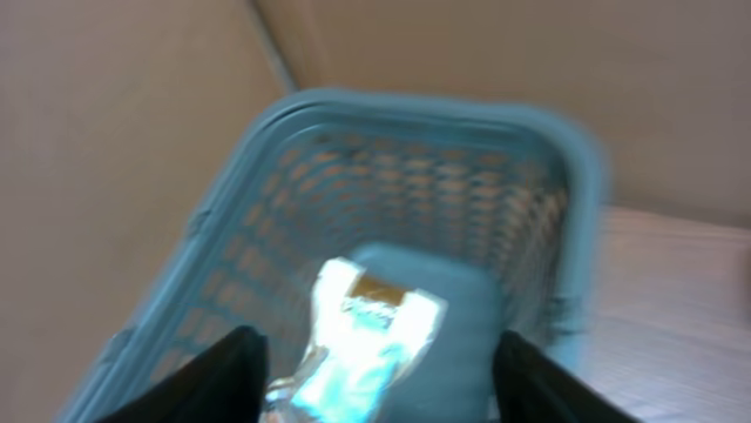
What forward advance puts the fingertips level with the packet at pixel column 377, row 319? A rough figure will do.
0.30 meters.
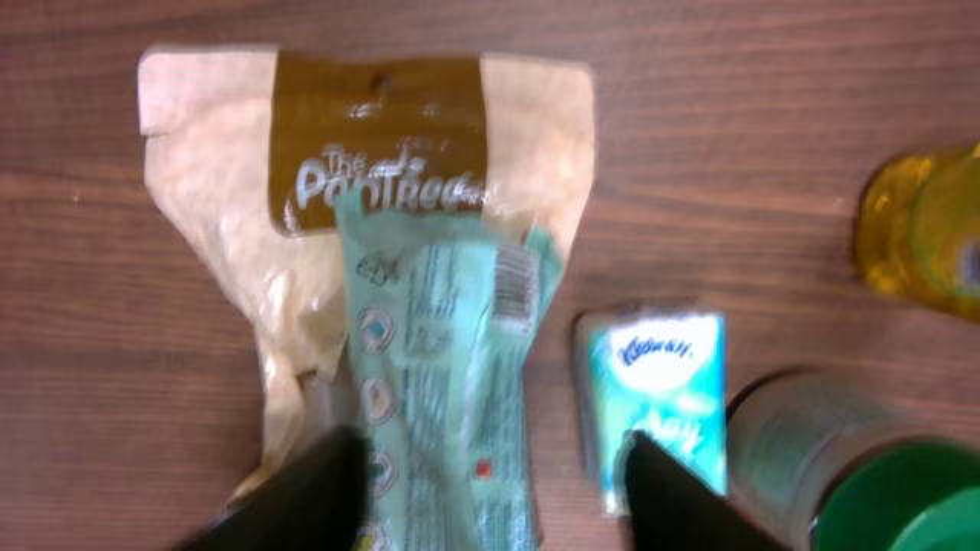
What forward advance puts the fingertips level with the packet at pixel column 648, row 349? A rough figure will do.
0.08 meters.
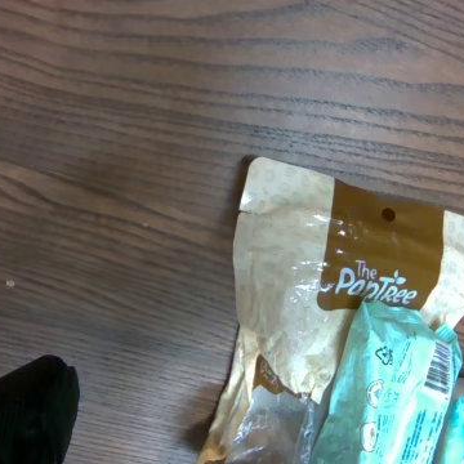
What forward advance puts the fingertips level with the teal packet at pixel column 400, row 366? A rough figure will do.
0.08 meters.
